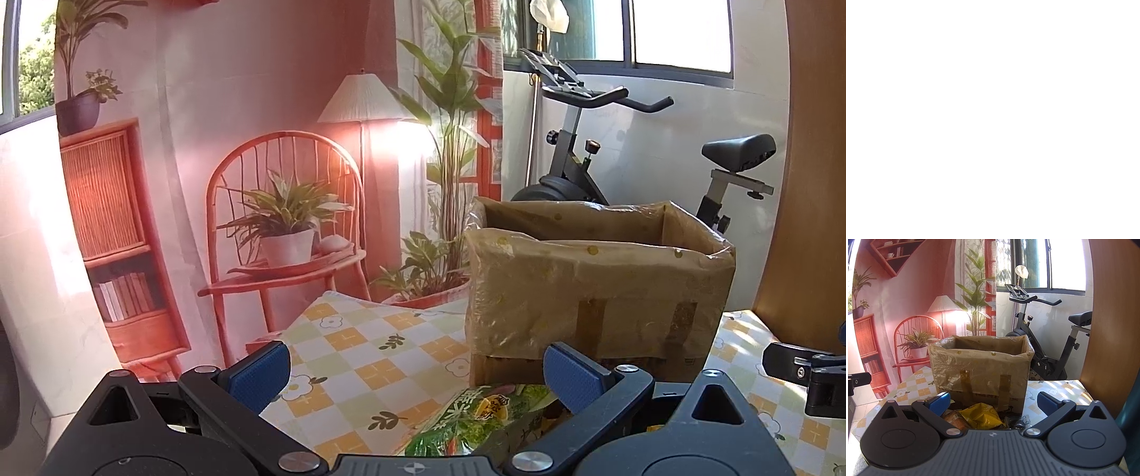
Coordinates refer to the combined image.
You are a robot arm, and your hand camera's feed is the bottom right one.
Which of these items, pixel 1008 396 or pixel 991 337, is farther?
pixel 991 337

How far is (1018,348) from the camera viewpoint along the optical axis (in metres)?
0.499

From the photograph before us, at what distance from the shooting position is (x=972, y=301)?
1.042 metres

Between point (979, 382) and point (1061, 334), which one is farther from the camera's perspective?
point (1061, 334)

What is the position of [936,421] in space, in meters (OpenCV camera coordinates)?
(-0.030, 0.034, 0.063)

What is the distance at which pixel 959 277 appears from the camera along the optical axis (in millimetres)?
905

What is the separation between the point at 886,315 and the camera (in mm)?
708

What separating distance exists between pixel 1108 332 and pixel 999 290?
1.371 metres

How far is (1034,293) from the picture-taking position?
1392 millimetres

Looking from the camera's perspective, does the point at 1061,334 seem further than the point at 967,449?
Yes

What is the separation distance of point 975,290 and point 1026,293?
0.568 m

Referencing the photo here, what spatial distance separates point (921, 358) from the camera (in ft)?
3.174

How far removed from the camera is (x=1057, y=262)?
44.71 inches

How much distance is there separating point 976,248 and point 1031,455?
129.4cm

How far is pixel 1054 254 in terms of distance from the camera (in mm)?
1119

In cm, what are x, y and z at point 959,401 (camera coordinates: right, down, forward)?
(-10.6, 13.7, 41.3)

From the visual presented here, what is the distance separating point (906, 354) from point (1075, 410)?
3.578ft
